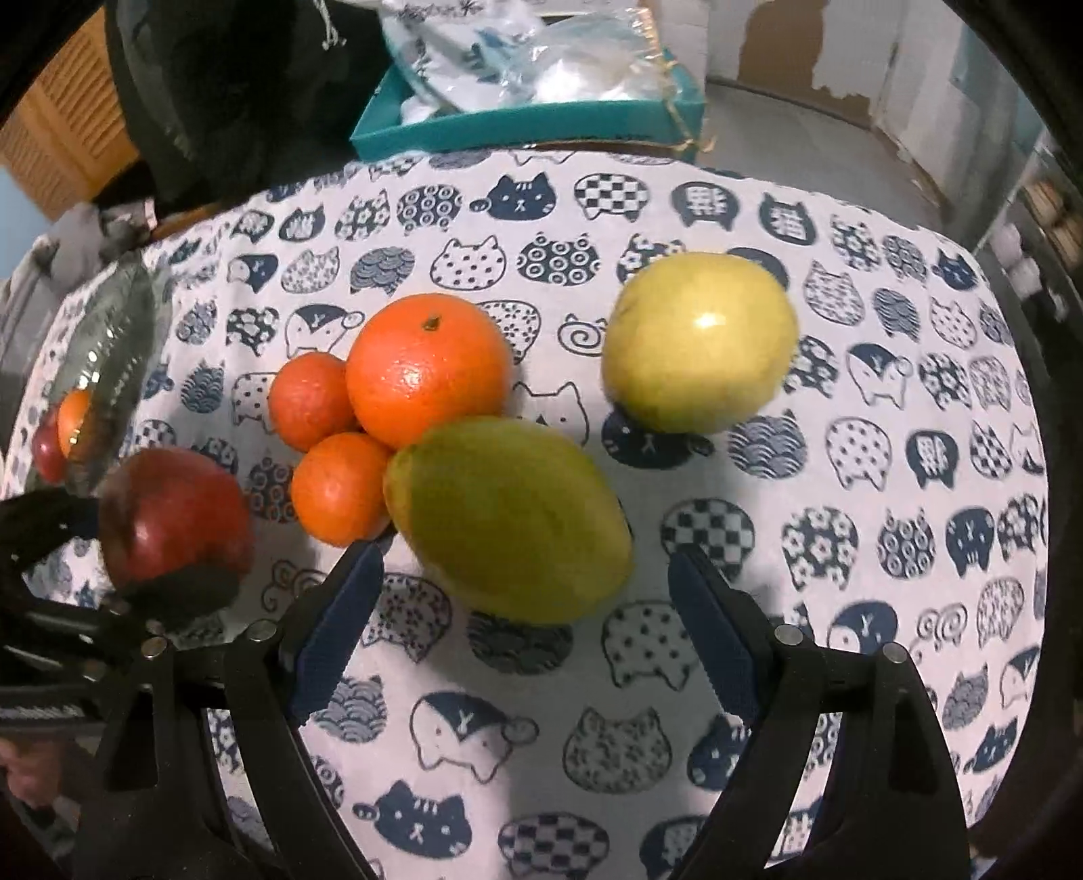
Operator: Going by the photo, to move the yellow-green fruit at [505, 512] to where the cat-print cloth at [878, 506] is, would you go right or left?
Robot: Right.
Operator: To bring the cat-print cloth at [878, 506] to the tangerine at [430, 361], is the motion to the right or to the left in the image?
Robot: Left.
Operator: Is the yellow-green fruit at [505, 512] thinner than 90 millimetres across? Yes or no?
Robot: Yes.
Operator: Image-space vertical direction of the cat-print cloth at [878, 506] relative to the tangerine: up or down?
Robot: Down.
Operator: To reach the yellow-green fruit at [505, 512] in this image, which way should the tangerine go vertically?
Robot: Down.
